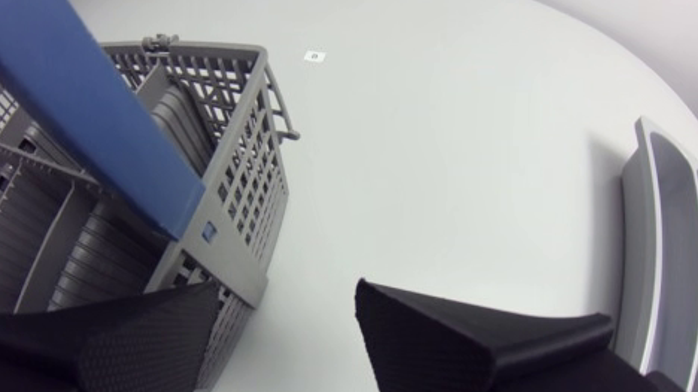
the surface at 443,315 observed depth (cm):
7.1
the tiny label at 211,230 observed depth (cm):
11.1
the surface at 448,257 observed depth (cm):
21.0
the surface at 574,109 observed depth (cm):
28.4
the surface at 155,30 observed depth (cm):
32.9
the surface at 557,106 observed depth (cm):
28.3
